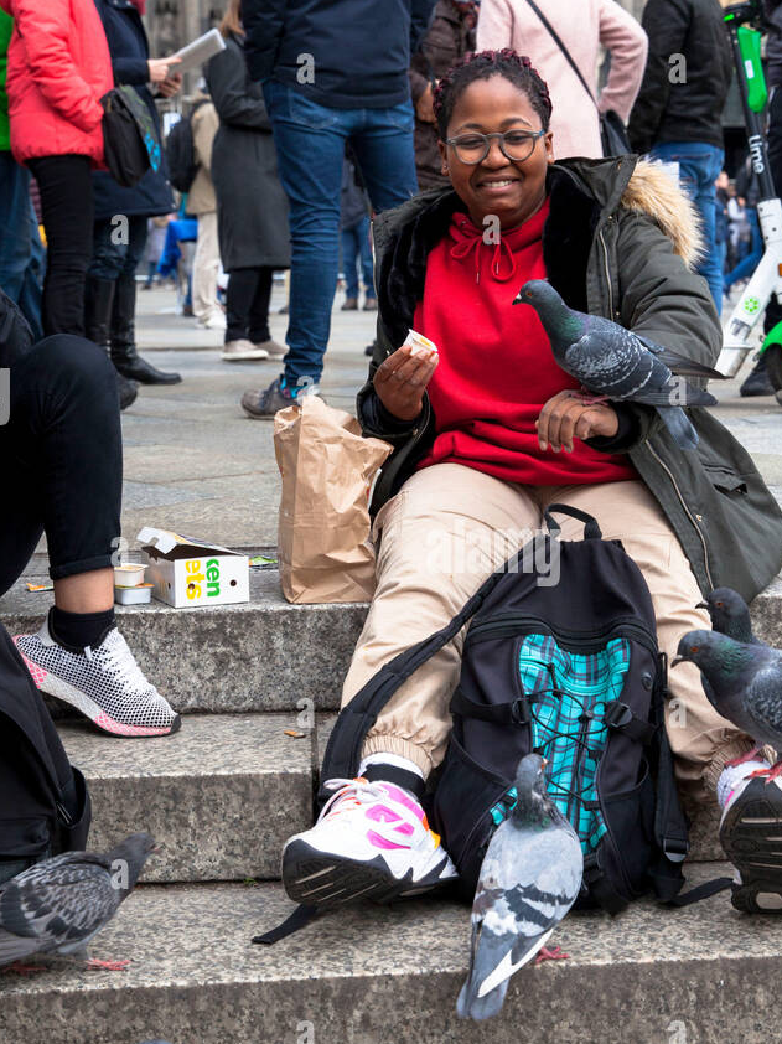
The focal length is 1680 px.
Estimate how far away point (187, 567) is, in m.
3.611
